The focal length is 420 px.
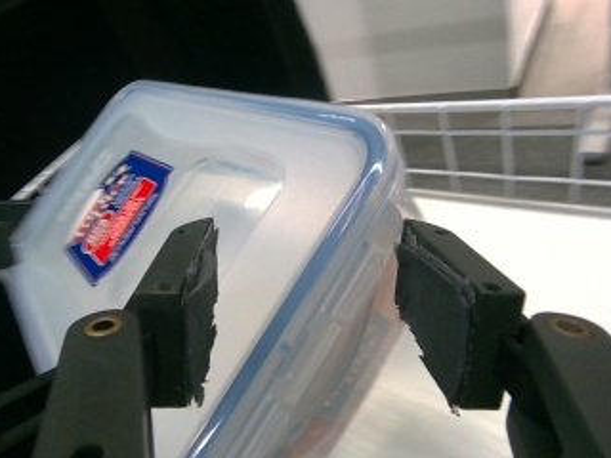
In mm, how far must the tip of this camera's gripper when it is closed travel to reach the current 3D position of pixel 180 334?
48

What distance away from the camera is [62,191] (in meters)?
0.236

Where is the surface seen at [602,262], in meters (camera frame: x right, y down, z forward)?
(0.256, 0.029, 0.380)

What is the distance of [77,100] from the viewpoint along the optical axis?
3.720 feet

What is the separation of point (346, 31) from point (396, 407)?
5.095 ft

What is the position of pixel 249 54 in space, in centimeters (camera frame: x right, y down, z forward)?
(-19.0, -58.4, 137.2)

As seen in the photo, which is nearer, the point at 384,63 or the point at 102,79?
the point at 102,79

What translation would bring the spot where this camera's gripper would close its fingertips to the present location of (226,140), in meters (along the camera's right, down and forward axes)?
(-0.041, -0.052, 0.099)

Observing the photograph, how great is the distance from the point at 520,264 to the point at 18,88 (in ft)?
3.841

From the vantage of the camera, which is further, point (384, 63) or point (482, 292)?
point (384, 63)

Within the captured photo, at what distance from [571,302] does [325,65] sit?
156.9cm

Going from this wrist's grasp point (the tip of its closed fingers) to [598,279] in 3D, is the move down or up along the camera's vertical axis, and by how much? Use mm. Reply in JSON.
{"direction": "down", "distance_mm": 36}

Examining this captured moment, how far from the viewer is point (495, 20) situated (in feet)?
4.639

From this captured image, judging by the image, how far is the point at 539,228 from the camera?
1.391 ft

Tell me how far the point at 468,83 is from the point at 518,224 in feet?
4.440

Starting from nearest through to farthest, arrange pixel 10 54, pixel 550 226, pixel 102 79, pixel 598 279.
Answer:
pixel 598 279 → pixel 550 226 → pixel 10 54 → pixel 102 79

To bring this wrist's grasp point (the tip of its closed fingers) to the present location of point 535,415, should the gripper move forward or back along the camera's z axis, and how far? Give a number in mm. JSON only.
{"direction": "back", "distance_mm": 44}

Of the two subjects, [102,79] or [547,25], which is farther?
[547,25]

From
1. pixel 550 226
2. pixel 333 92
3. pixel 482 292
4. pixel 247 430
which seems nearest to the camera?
pixel 482 292

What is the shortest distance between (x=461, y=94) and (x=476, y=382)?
1.758m

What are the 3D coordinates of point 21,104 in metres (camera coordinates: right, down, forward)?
(-0.732, -0.324, 1.009)

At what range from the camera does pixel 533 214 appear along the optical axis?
0.437 m

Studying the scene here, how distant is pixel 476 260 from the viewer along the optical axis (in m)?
0.086

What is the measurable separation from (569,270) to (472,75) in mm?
1390

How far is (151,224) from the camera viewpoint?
0.217m

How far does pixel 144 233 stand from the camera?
21.7 cm

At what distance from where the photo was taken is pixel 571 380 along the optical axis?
0.196 ft
